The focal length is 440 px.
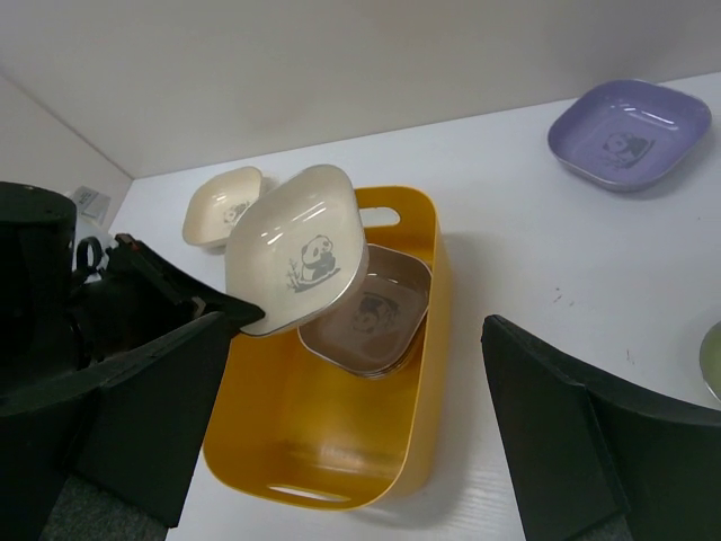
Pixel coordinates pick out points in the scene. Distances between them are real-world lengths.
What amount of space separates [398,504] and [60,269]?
356mm

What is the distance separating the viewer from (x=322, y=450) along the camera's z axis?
476 millimetres

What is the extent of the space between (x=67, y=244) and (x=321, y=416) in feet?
1.12

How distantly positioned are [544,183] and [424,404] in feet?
1.06

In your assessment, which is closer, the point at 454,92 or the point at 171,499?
the point at 171,499

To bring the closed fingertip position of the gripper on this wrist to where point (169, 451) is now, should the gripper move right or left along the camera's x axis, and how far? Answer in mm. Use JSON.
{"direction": "left", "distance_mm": 43}

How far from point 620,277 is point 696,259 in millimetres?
71

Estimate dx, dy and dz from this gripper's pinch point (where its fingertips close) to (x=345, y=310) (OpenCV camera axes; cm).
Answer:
(-2.4, 3.2, 37.2)

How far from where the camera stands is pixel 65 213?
0.725 feet

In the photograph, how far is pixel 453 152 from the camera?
62.0 cm

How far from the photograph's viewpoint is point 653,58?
520mm

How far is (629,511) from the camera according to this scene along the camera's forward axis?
67mm

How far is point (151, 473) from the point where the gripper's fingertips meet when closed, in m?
0.07

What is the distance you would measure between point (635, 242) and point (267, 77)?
52.4cm

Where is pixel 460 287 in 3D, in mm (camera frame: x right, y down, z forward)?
(104, 24, 514)

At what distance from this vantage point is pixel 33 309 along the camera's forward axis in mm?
223

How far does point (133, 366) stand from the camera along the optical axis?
9.4cm

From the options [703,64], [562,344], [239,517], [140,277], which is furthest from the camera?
[703,64]

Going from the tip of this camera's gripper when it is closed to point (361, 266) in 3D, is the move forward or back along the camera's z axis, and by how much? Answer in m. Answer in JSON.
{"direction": "forward", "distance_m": 0.213}

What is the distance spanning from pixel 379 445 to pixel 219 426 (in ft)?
0.53

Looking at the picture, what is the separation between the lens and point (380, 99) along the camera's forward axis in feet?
2.10

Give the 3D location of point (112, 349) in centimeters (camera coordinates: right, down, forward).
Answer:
(-16.2, 5.2, 27.4)

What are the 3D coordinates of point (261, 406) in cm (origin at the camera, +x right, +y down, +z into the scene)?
(-11.8, 15.1, 47.9)

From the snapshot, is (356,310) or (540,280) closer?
(540,280)

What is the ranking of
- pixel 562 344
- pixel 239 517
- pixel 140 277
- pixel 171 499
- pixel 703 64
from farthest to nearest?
pixel 703 64, pixel 239 517, pixel 562 344, pixel 140 277, pixel 171 499

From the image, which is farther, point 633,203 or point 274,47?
point 274,47

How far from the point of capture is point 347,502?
0.36 metres
